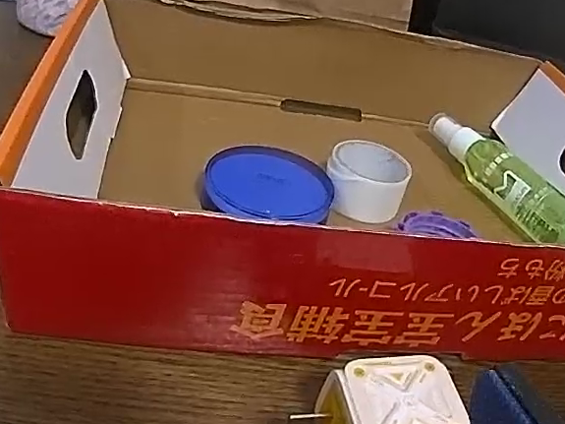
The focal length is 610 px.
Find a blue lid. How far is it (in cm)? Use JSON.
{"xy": [268, 182], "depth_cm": 29.9}
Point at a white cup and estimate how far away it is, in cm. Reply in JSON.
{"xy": [369, 180], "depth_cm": 29.8}
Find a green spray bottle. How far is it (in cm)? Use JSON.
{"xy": [512, 180], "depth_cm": 32.1}
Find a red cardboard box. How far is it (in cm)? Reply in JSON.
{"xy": [315, 293], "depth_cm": 20.4}
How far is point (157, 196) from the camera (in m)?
0.30
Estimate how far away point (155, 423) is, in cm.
19.7
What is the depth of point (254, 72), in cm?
39.6
